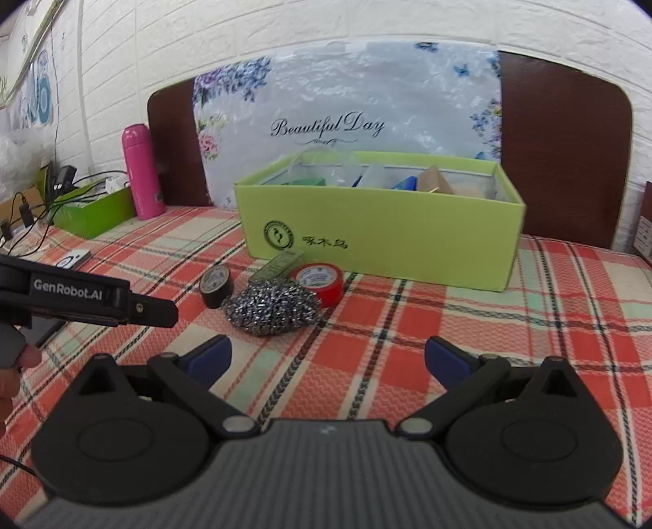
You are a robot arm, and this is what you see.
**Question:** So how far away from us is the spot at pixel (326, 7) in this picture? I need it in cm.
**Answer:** 32.2 centimetres

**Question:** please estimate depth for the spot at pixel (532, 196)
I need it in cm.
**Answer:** 32.9 centimetres

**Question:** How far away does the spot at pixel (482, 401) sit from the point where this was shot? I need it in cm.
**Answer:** 6.8 centimetres

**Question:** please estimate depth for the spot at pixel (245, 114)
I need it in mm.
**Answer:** 426 millimetres

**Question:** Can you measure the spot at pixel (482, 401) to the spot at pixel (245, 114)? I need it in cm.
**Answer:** 48.1 centimetres

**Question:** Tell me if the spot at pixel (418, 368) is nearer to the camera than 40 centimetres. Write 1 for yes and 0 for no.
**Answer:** 1

